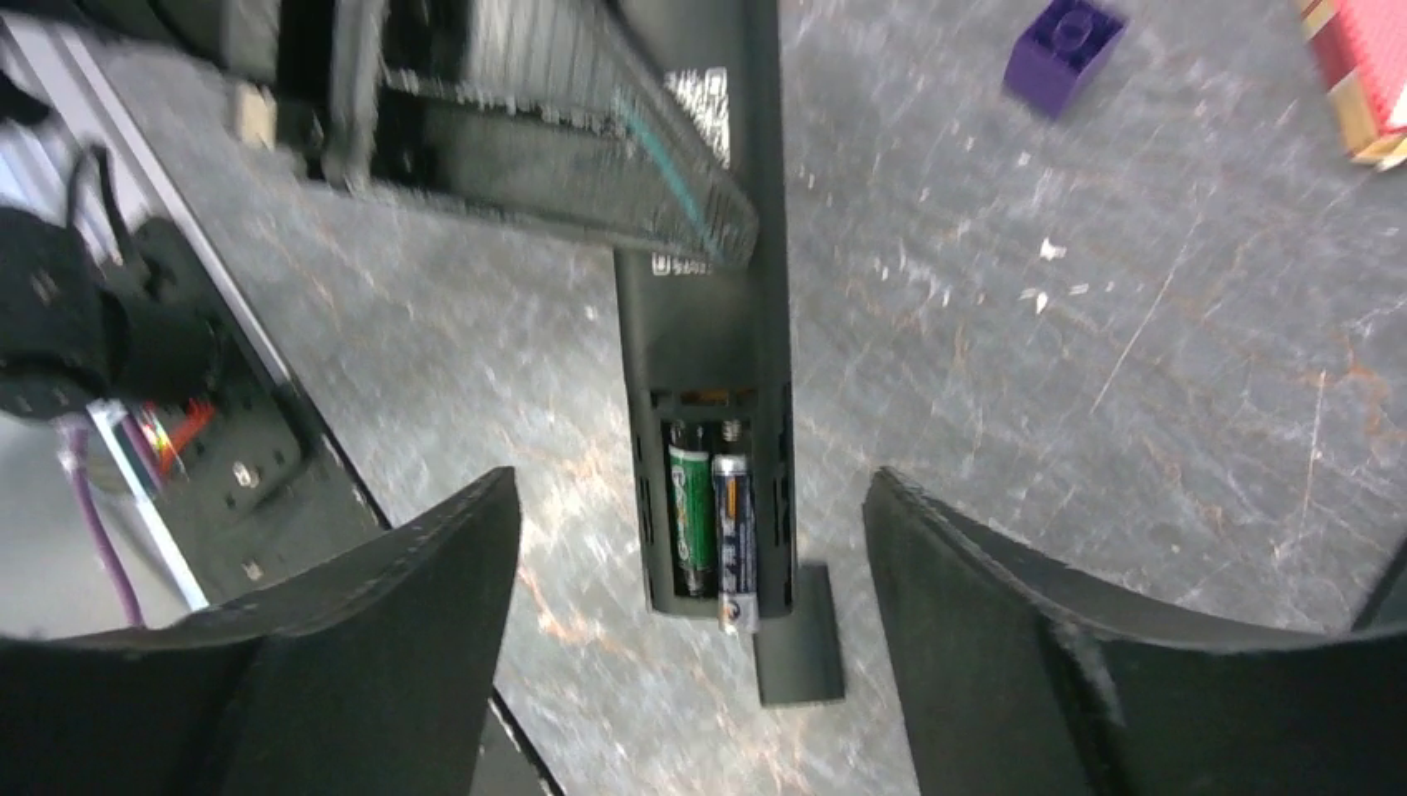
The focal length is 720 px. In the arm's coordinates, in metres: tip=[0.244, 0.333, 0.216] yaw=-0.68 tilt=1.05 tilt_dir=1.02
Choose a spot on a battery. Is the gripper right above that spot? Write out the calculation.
Battery: pixel (730, 463)
Spot straight below the gripper: (710, 483)
Offset right in the image ≈ 0.005 m
Offset up in the image ≈ 0.004 m
Image right, in the arm's axes = (cos(yaw), sin(yaw)) = (cos(-0.68), sin(-0.68)) = (0.778, -0.629)
Image up, in the arm's axes = (-sin(yaw), cos(yaw)) = (0.629, 0.778)
Move = offset right · image right + offset up · image up = 0.005 · (0.778, -0.629) + 0.004 · (0.629, 0.778) = (0.006, 0.000) m
Target = tip + move = (0.244, 0.333) + (0.006, 0.000) = (0.250, 0.333) m
Distance to move = √(0.006² + 0.000²) = 0.006 m
Lined up (within 0.02 m)? 0.006 < 0.02, so yes
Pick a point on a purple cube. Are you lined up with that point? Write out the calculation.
Purple cube: pixel (1062, 48)
Spot straight below the gripper: (710, 483)
Offset right in the image ≈ 0.126 m
Offset up in the image ≈ 0.188 m
Image right, in the arm's axes = (cos(yaw), sin(yaw)) = (cos(-0.68), sin(-0.68)) = (0.778, -0.629)
Image up, in the arm's axes = (-sin(yaw), cos(yaw)) = (0.629, 0.778)
Move = offset right · image right + offset up · image up = 0.126 · (0.778, -0.629) + 0.188 · (0.629, 0.778) = (0.216, 0.067) m
Target = tip + move = (0.244, 0.333) + (0.216, 0.067) = (0.460, 0.400) m
Distance to move = √(0.216² + 0.067²) = 0.226 m
Lined up (within 0.02 m)? 0.226 ≥ 0.02, so no
